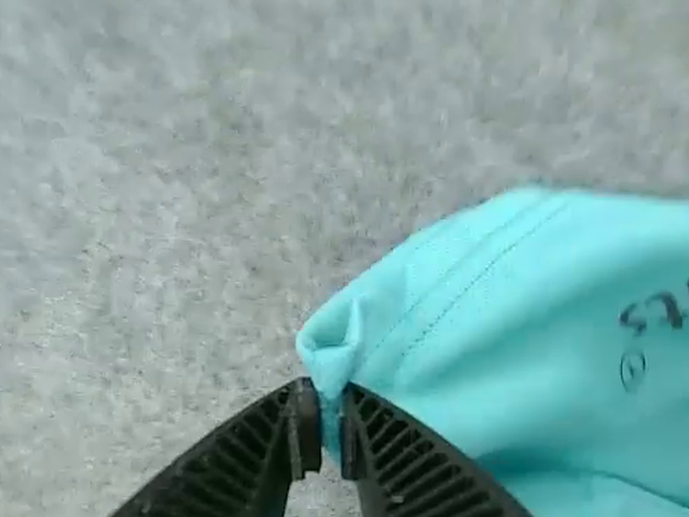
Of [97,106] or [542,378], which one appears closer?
[542,378]

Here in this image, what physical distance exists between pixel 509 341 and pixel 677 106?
0.094m

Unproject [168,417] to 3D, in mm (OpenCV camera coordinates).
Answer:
(-58, 53, 210)

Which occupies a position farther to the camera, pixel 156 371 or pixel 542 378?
pixel 156 371

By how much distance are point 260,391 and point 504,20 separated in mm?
137

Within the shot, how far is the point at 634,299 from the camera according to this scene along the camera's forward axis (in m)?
0.149

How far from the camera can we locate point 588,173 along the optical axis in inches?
7.49

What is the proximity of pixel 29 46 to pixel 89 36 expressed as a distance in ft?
0.063

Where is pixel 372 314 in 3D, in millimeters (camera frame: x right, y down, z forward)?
(7, 14, 151)

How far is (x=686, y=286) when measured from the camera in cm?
14.9

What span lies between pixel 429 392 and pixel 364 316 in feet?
0.082

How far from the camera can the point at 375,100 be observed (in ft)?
0.633

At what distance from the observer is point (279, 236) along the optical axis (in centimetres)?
20.0

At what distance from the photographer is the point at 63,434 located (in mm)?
213

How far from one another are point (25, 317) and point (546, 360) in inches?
6.45

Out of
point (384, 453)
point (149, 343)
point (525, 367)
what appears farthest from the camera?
point (149, 343)

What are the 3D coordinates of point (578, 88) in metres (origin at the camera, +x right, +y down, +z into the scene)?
(0.069, -0.050, 0.188)

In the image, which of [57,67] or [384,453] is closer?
[384,453]

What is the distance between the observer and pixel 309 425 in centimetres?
12.4

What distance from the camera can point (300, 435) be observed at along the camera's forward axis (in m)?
0.122

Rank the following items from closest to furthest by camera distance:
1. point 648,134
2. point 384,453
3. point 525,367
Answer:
point 384,453 < point 525,367 < point 648,134

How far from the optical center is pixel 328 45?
192 mm

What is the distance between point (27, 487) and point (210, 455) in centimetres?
14.9
